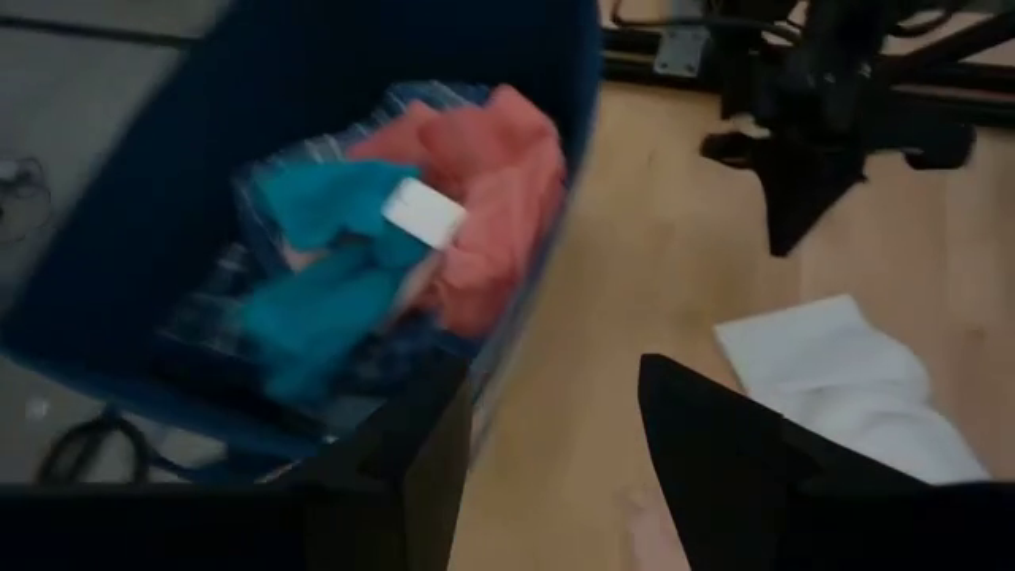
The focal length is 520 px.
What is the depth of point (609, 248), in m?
0.551
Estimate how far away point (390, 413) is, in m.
0.077
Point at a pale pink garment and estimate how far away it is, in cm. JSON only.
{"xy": [484, 149], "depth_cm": 36.2}
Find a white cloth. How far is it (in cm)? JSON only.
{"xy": [822, 367], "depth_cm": 45.9}
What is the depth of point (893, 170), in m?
0.549
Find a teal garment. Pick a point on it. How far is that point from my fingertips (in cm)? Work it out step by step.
Where the fingertips would meet: pixel (558, 380), depth ≈ 11.0 cm
Teal garment: pixel (308, 316), depth ≈ 34.5 cm
Ahead = object depth − fingertip depth = 34.5 − 11.0 = 23.5 cm
Right of the fingertips ≈ -14.6 cm
Down from the fingertips ≈ -0.2 cm
Total distance = √(ahead² + right² + down²) = √(23.5² + (-14.6)² + (-0.2)²) = 27.7 cm
